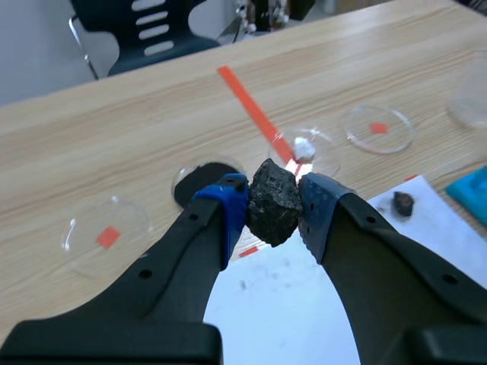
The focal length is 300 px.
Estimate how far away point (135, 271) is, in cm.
7.4
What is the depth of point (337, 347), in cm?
25.4
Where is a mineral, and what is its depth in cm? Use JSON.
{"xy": [273, 220], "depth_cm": 12.5}
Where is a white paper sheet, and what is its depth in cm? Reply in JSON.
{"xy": [304, 320], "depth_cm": 26.7}
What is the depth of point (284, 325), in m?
0.265
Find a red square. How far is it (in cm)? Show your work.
Position in the image: (107, 238)
Endpoints: (100, 245), (115, 230)
Size in the image = √((115 - 100)² + (245 - 230)²) = 21 px
Physical size ≈ 2.1 cm
Depth = focal length · physical size / size in the image = 300 · 2.1 / 21 = 30.0 cm
